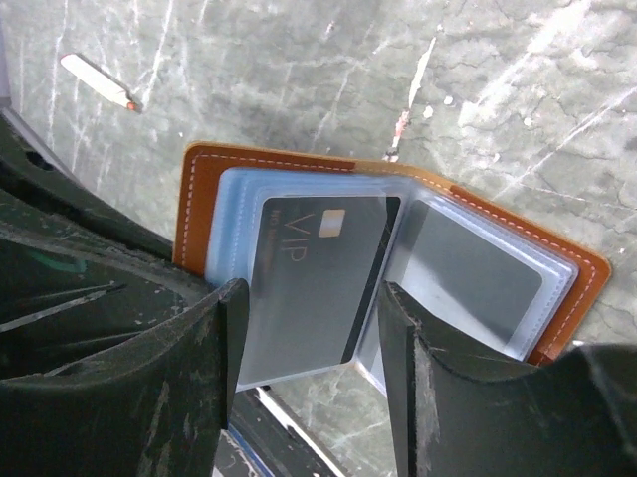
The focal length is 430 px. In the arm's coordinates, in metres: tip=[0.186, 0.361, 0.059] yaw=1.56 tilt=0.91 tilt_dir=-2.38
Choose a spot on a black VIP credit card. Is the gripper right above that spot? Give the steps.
Black VIP credit card: pixel (323, 234)
Spot straight below the gripper: (354, 273)
Gap right in the picture ≈ -0.002 m
Gap up in the picture ≈ 0.018 m
Picture right, in the arm's axes = (cos(yaw), sin(yaw)) = (cos(1.56), sin(1.56)) = (0.011, 1.000)
Picture up, in the arm's axes = (-sin(yaw), cos(yaw)) = (-1.000, 0.011)
Move = gap right × picture right + gap up × picture up = -0.002 × (0.011, 1.000) + 0.018 × (-1.000, 0.011) = (-0.018, -0.002) m
Goal = tip + move = (0.186, 0.361) + (-0.018, -0.002) = (0.168, 0.359) m
Length of the move = √((-0.018)² + (-0.002)²) = 0.018 m
Lined up (within 0.02 m)? 0.018 < 0.02, so yes
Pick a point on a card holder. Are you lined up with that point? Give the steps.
Card holder: pixel (523, 283)
Spot straight below the gripper: (354, 273)
Gap right in the picture ≈ 0.057 m
Gap up in the picture ≈ 0.007 m (measured in the arm's xy plane; from this camera angle, the point appears below the landing spot)
Picture right, in the arm's axes = (cos(yaw), sin(yaw)) = (cos(1.56), sin(1.56)) = (0.011, 1.000)
Picture up, in the arm's axes = (-sin(yaw), cos(yaw)) = (-1.000, 0.011)
Move = gap right × picture right + gap up × picture up = 0.057 × (0.011, 1.000) + 0.007 × (-1.000, 0.011) = (-0.006, 0.057) m
Goal = tip + move = (0.186, 0.361) + (-0.006, 0.057) = (0.180, 0.418) m
Length of the move = √((-0.006)² + 0.057²) = 0.057 m
Lined up (within 0.02 m)? 0.057 ≥ 0.02, so no
